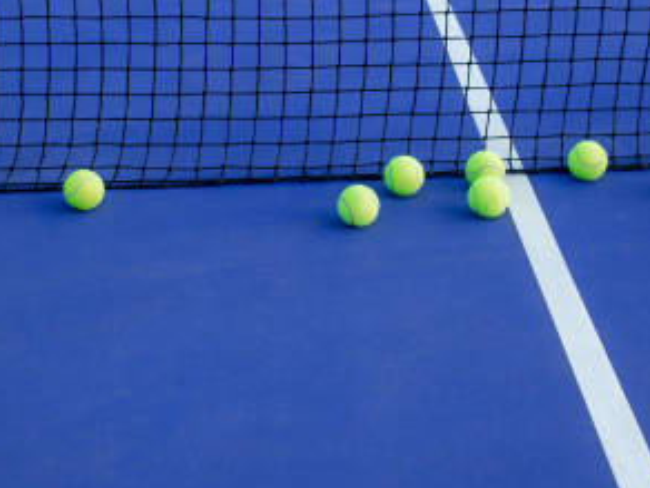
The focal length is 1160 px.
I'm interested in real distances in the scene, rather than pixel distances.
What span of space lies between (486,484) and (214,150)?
2256 millimetres

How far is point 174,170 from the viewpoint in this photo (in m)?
4.92

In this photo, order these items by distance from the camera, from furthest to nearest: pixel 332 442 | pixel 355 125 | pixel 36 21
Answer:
1. pixel 36 21
2. pixel 355 125
3. pixel 332 442

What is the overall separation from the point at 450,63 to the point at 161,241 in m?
1.94

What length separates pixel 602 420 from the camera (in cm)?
354

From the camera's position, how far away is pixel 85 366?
150 inches

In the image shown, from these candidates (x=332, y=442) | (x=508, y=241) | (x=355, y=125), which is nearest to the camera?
(x=332, y=442)

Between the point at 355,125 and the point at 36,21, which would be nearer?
the point at 355,125

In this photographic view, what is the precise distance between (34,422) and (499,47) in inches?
125

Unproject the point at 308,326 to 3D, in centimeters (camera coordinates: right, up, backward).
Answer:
(-6, -28, -397)

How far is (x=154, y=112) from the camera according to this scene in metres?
5.36

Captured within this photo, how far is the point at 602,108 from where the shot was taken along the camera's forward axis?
5.30 m

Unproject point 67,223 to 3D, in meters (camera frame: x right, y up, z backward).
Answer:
(-1.00, 0.08, -4.55)

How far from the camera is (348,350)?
12.6 feet

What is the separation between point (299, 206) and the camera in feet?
15.3

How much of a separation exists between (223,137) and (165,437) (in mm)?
1947

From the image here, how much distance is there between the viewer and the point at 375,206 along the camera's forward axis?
4.48 metres

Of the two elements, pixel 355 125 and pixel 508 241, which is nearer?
pixel 508 241

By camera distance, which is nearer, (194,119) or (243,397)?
(243,397)

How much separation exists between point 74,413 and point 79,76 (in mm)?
2448

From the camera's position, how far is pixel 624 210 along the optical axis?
4569 mm

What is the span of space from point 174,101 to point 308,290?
166cm

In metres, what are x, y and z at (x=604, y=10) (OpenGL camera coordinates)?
(1.45, 1.21, -5.94)
